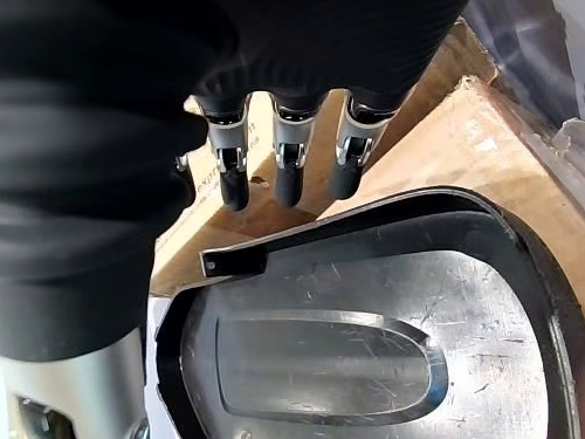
[request] Which is at less depth: point <364, 67> or point <316, 265>?
[reply] point <364, 67>
[request] Point <351, 76> is how far from the camera, in millimeters? Leave out the unit.
[reply] 87
[request] How far does the camera sit from point <467, 169>, in millimeters? Leave out the unit.
[reply] 215
[request] Can you tell me which is farther away, point <34, 294> or point <428, 26>?
[reply] point <428, 26>
[request] distance from point <351, 76> to point <34, 294>, in millimeters? Leave out the unit.
[reply] 75
[request] What is the direct line distance between point <467, 169> and point <364, 67>, in millimeters? Leave out the unit.
[reply] 153
[request] What's the camera depth reading for point <145, 308>, in millimeters? Leave out the unit.
[reply] 69
[request] Point <428, 26> and point <145, 308>: distance, in millimeters? Leave out the unit.
[reply] 77
